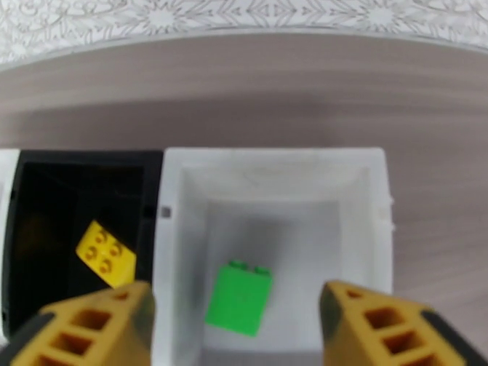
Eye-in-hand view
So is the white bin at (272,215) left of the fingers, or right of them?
Pretty sure it's right.
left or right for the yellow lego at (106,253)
Left, no doubt.
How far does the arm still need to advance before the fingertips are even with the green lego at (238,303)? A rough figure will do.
4 cm ahead.
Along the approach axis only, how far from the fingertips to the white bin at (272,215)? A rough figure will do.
Approx. 11 cm.
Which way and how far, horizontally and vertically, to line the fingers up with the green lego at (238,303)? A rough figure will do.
That's 0 cm to the left and 7 cm down.
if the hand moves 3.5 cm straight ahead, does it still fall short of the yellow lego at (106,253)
Yep
